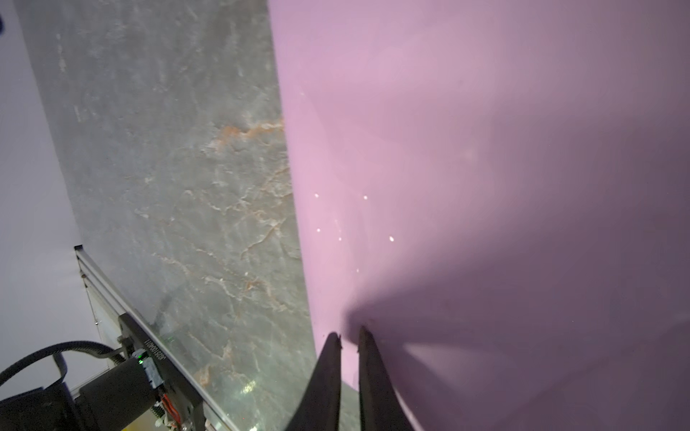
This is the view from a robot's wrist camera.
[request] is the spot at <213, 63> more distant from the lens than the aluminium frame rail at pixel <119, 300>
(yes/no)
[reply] no
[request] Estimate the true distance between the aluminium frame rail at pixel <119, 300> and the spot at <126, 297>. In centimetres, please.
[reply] 4.4 cm
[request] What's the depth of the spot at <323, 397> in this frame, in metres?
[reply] 0.064 m
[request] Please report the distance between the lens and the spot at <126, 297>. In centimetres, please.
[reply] 33.3 cm
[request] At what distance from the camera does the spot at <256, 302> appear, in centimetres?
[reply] 15.6 cm
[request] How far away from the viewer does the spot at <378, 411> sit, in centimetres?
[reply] 5.8 cm
